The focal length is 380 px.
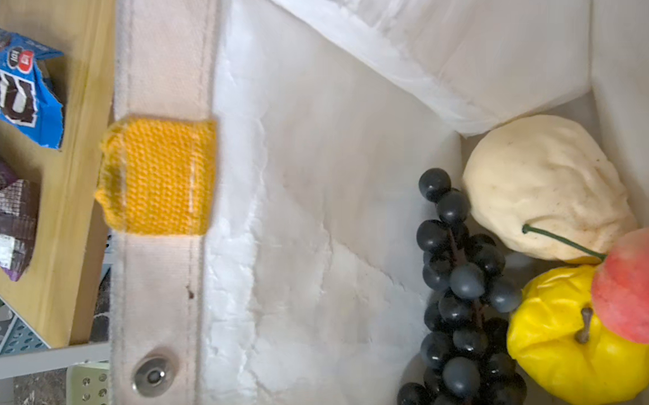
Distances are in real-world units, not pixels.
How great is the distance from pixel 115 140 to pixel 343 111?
0.096 meters

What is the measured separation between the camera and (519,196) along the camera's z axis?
0.588ft

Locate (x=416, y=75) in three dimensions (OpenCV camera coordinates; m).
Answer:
(0.036, -0.045, 0.147)

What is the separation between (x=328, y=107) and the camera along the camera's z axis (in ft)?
0.586

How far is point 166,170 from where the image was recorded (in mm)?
143

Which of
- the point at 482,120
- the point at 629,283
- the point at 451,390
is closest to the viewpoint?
the point at 629,283

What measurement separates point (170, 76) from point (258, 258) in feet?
0.243

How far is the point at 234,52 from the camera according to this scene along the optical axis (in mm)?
151

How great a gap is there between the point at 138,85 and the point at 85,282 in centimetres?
13.6

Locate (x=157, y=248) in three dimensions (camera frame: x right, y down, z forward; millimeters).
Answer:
(-62, 17, 145)

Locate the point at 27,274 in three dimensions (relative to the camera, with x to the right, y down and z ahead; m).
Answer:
(-0.194, 0.046, 0.257)

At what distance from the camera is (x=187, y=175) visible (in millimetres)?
146

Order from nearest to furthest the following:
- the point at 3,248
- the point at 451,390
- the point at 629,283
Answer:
the point at 629,283 → the point at 451,390 → the point at 3,248

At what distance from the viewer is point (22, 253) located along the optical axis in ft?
0.823

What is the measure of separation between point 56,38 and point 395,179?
0.230 m

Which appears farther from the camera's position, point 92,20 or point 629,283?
point 92,20

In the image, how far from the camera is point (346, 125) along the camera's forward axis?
0.614 feet

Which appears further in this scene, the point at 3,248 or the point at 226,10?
the point at 3,248

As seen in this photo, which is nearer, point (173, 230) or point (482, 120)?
point (173, 230)

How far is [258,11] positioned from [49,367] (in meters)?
0.209

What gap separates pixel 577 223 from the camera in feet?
0.550

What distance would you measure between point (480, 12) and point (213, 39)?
0.095 meters

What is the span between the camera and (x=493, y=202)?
189 mm
